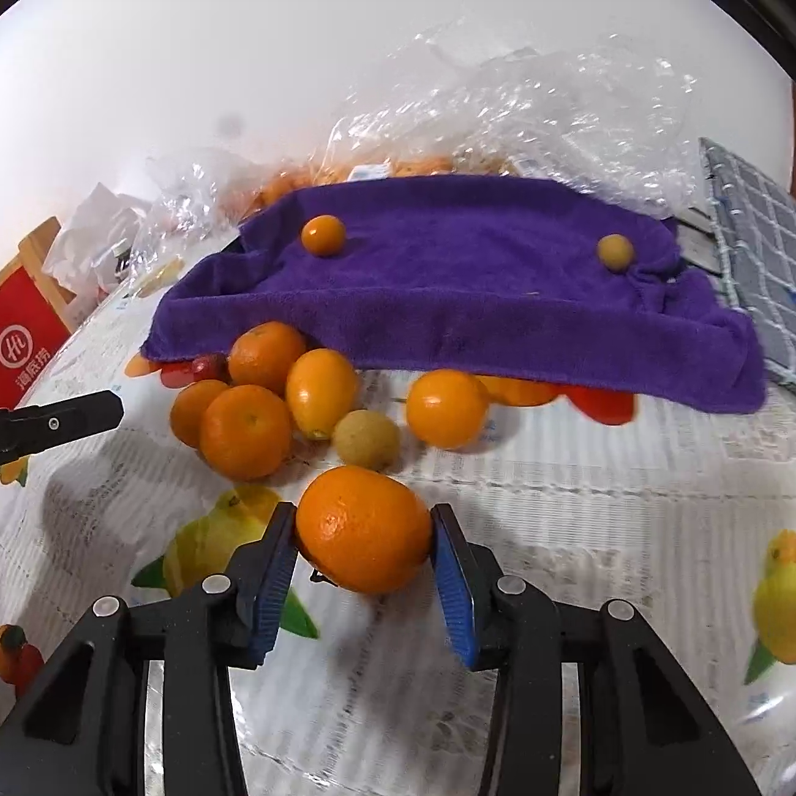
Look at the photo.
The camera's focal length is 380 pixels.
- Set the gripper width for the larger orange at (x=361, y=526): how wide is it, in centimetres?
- 4.1 centimetres.
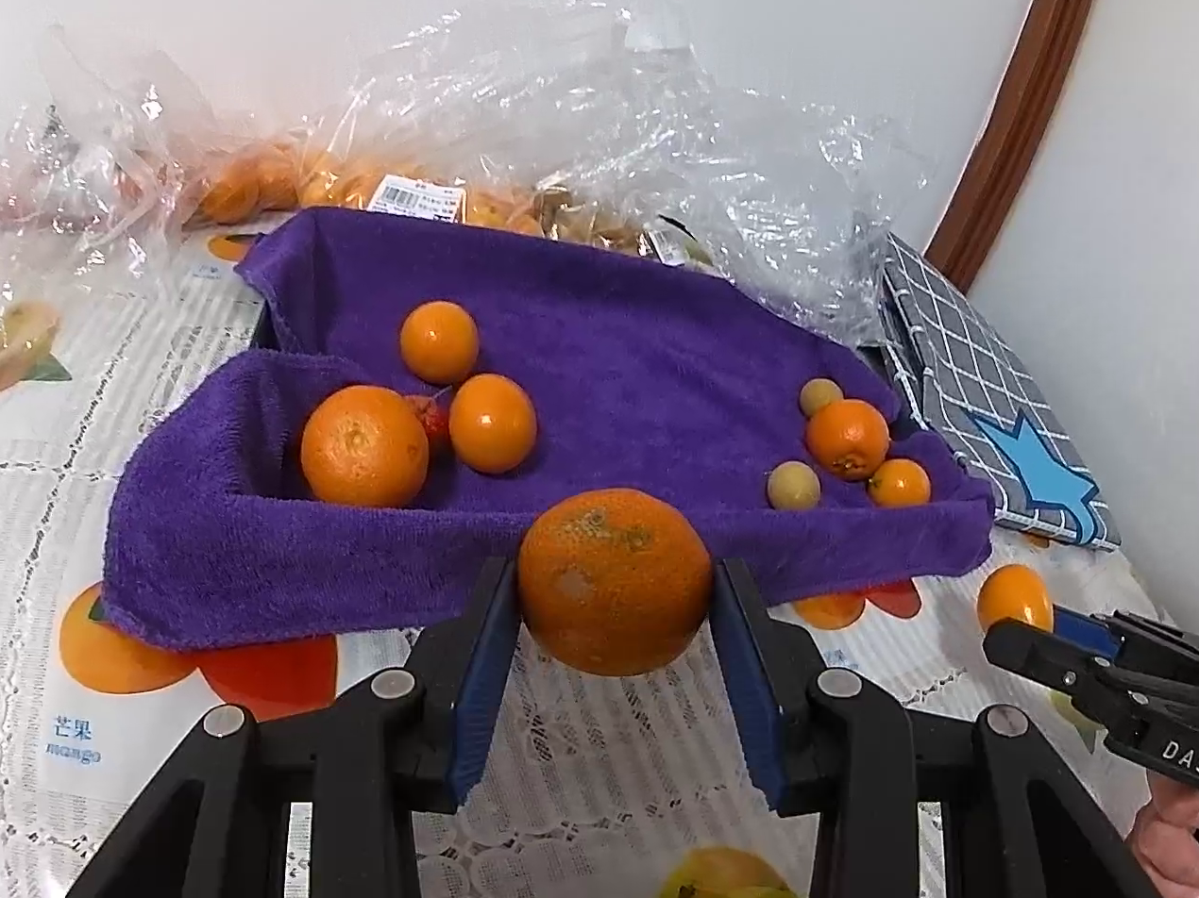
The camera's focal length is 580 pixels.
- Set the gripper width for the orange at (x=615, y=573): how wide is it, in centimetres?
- 3.9 centimetres.
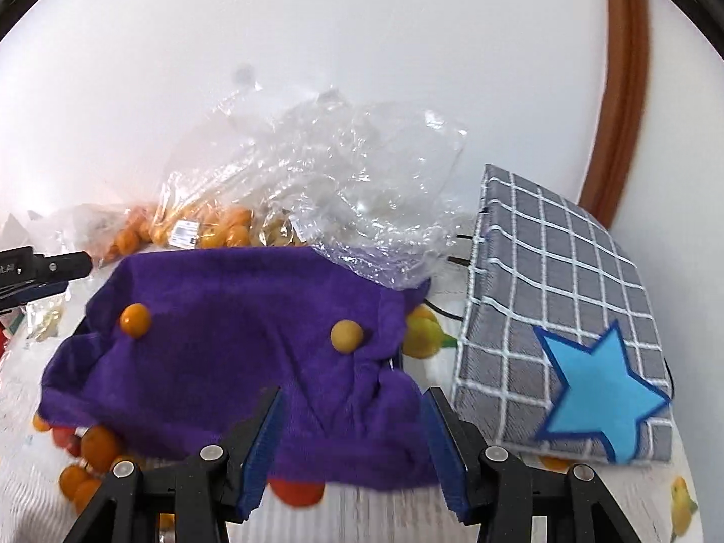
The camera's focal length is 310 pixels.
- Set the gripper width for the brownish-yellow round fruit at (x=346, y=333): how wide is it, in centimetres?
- 2.6 centimetres.
